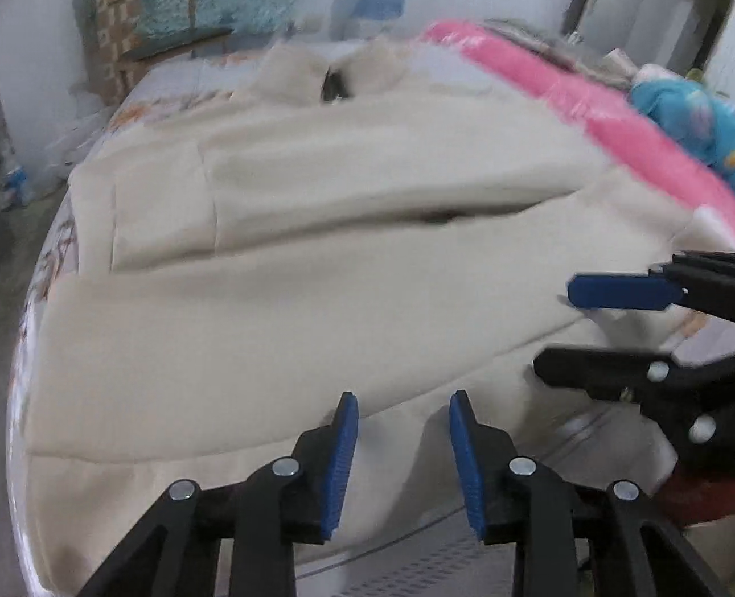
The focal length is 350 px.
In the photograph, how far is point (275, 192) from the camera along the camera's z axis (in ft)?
0.635

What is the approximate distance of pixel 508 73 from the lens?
0.494 metres

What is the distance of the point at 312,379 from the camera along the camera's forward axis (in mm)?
138

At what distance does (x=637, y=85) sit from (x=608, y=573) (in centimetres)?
107.8

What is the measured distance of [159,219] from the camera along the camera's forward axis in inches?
6.73

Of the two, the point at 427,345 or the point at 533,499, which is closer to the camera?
the point at 533,499

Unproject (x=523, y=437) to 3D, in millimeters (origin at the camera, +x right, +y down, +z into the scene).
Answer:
(64, 58, 127)

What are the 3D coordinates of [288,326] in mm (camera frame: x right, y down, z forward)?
(-35, 12, 152)

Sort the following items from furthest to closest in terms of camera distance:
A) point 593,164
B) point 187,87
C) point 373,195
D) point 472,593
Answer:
point 187,87 → point 593,164 → point 373,195 → point 472,593

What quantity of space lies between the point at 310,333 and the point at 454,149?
17.7 centimetres

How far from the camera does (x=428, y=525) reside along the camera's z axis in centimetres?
11.3

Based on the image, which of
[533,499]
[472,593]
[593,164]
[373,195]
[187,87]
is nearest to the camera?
[533,499]

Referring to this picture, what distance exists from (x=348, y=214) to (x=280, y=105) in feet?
0.573

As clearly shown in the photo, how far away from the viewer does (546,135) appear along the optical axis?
0.289 meters

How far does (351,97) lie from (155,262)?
0.854 ft

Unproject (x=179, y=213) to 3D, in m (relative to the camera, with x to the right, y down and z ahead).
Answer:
(-0.107, -0.048, 0.174)

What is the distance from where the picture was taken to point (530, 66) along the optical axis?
0.482 metres

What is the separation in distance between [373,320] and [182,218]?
120 mm

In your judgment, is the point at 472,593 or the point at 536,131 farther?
the point at 536,131

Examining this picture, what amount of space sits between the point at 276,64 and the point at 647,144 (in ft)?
1.637

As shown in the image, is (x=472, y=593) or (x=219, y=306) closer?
(x=472, y=593)

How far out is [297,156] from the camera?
214 mm

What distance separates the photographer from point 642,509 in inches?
1.88
